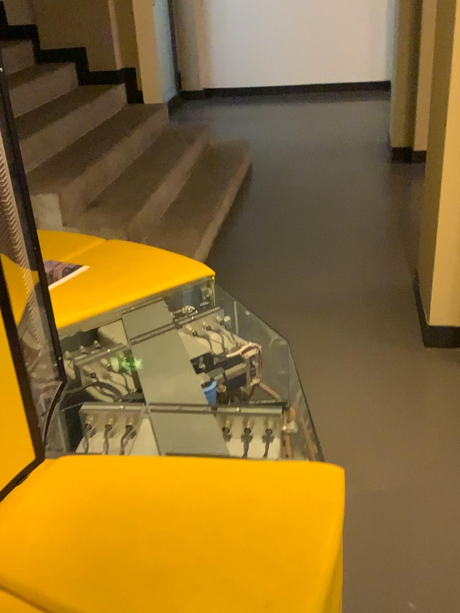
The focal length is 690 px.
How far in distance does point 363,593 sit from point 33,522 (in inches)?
33.2

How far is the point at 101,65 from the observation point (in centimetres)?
493

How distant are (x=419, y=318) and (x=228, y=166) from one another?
2.33 meters

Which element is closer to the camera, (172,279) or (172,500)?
(172,500)

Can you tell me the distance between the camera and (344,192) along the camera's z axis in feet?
14.2

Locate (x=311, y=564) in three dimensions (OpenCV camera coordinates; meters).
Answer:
(0.13, 0.40, 1.07)

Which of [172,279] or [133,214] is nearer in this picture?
[172,279]

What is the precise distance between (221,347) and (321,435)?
56cm

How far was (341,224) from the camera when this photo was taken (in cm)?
385

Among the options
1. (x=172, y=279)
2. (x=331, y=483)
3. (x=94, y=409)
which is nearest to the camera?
(x=331, y=483)

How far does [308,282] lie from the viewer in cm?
320

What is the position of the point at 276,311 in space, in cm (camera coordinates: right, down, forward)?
(20, 2, 297)

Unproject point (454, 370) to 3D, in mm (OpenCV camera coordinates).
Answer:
(808, 229, 2471)

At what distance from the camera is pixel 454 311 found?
2550 mm

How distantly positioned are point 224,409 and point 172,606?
1.88 feet

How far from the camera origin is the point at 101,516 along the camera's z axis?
46.7 inches

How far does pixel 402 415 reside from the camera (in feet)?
7.35

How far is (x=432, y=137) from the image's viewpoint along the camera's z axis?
2.38 m

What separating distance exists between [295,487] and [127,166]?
3148 mm

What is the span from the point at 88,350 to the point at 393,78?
380cm

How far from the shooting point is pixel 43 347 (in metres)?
1.49

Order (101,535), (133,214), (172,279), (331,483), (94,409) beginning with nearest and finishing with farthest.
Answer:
(101,535) < (331,483) < (94,409) < (172,279) < (133,214)
